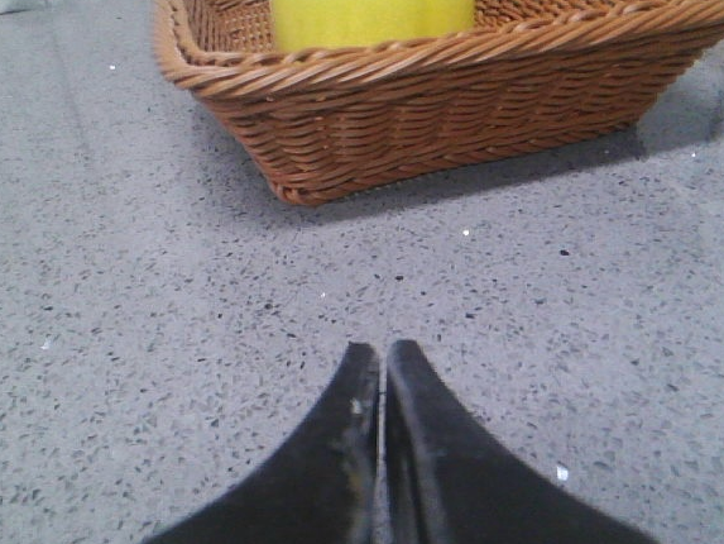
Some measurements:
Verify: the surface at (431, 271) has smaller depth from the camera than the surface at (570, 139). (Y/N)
Y
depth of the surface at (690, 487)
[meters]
0.147 meters
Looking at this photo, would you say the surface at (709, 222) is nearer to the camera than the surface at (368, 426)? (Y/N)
N
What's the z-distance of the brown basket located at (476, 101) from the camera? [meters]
0.223 meters
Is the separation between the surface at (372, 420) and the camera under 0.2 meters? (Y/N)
Y
